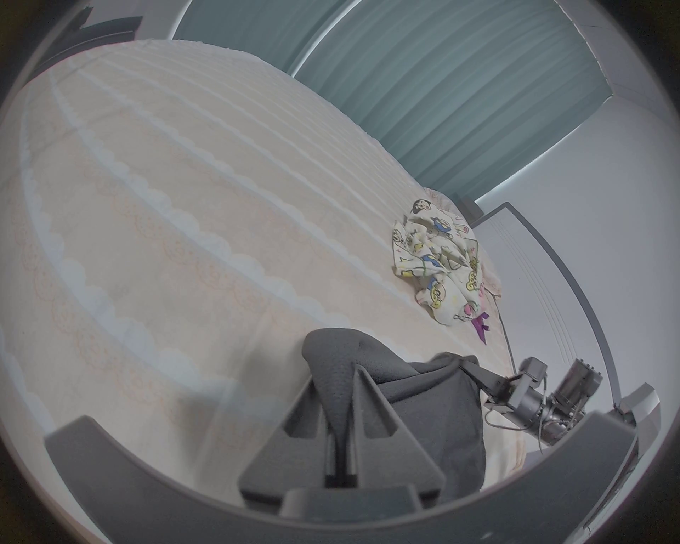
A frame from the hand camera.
Has the spot at pixel (306, 267) got more than 8cm of space between it and the camera? Return a boolean.
Answer: True
Which object, the spot at pixel (259, 285) or the spot at pixel (387, 109), has more distance to the camera?
Answer: The spot at pixel (387, 109)
Is the spot at pixel (199, 322) or is the spot at pixel (451, 302) the farther one from the camera?
Answer: The spot at pixel (451, 302)
Between the spot at pixel (214, 385) and the spot at pixel (451, 302), how far is it?
Answer: 29.9cm
